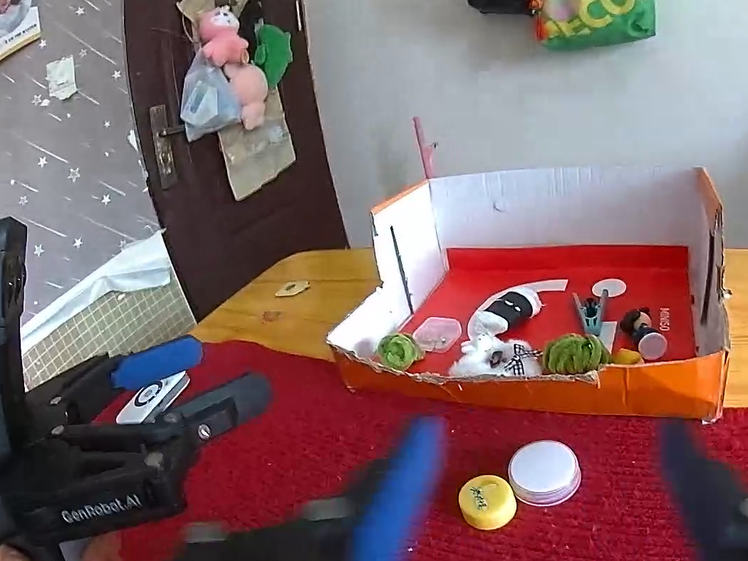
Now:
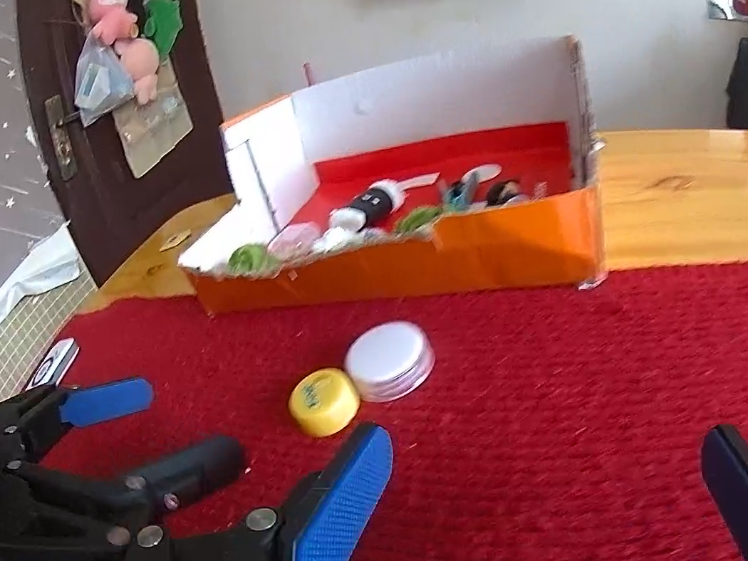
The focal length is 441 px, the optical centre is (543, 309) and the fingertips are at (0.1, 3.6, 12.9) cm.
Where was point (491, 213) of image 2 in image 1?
[645, 368]
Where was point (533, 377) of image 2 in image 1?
[663, 500]
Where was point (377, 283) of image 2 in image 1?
[533, 401]
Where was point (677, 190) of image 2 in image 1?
out of view
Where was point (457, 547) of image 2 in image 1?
out of view
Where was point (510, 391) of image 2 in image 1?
[645, 511]
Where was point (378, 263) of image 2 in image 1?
[541, 390]
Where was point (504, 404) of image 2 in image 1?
[640, 521]
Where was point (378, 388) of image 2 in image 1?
[536, 496]
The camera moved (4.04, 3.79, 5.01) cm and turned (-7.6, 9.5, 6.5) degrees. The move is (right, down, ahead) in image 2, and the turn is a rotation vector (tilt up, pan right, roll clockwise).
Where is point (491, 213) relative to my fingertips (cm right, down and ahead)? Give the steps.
Match in image 1: (645, 368)
Lens distortion: small
With the camera's turn undone = (645, 368) rotated by (7.6, -9.5, -6.5) degrees = (572, 301)
Parallax in y = 301 - 213 = 88 px
Pixels from centre = 301 - 309 = -8 px
Depth = (focal length * move down - pixels from centre * move ahead) / parallax = (441 * 3.79 - (-8) * 5.01) / 88 = (1671.39 - (-40.08)) / 88 = 1711.47 / 88 = 19.4 cm
Right of the camera = (x - centre x) * depth / focal length = (491 - 543) * 19.4 / 441 = -2.3 cm
Down from the camera = (y - centre y) * depth / focal length = (213 - 309) * 19.4 / 441 = -4.2 cm
Offset = (right, down, depth) - fingertips = (-2.3, -4.2, 19.4) - (0.1, 3.6, 12.9) = (-2.4, -7.8, 6.5) cm
Between the fingers? no
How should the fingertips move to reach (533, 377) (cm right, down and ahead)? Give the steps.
Match in image 1: (663, 500)
Lens distortion: too large to triangulate
Depth by eye: about 18.2 cm
Right of the camera = (x - centre x) * depth / focal length = (533 - 543) * 18.2 / 441 = -0.4 cm
Down from the camera = (y - centre y) * depth / focal length = (377 - 309) * 18.2 / 441 = 2.8 cm
Offset = (right, down, depth) - fingertips = (-0.4, 2.8, 18.2) - (0.1, 3.6, 12.9) = (-0.5, -0.8, 5.3) cm
Between the fingers? no
